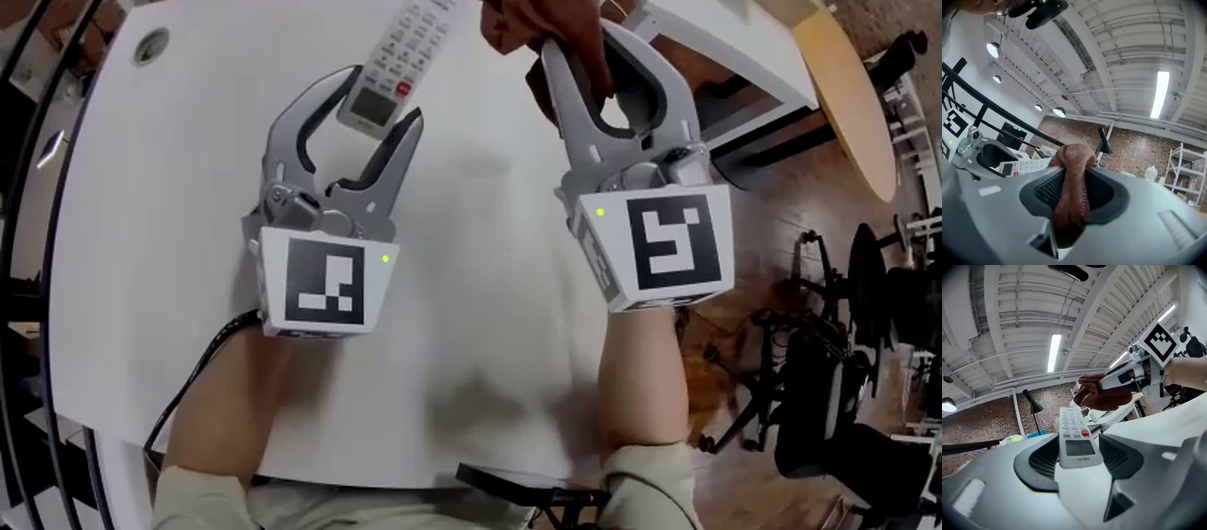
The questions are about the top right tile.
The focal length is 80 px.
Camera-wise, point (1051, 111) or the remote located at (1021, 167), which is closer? The remote located at (1021, 167).
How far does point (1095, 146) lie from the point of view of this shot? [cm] Around 289.4 cm.
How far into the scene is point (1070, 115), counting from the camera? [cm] Around 435.4 cm.
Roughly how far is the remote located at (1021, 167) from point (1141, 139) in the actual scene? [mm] Around 2982 mm.
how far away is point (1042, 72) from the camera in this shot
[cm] Around 220.8 cm.
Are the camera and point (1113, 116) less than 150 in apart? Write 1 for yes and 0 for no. 1
